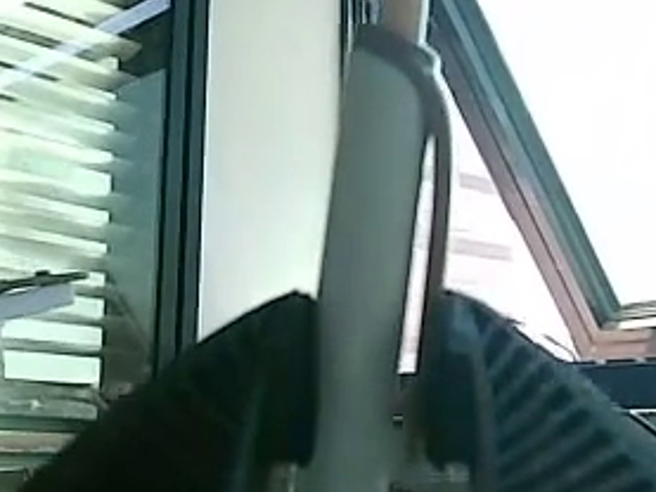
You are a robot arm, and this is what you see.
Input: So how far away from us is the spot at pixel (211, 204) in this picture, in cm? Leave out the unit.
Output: 82.8
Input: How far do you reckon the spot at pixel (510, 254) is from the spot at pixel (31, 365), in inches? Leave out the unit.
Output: 18.8
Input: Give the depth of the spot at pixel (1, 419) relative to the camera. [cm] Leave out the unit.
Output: 74.8
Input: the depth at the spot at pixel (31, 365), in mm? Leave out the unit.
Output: 764
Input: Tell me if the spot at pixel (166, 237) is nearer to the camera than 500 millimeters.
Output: no
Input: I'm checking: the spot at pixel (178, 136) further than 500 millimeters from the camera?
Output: yes
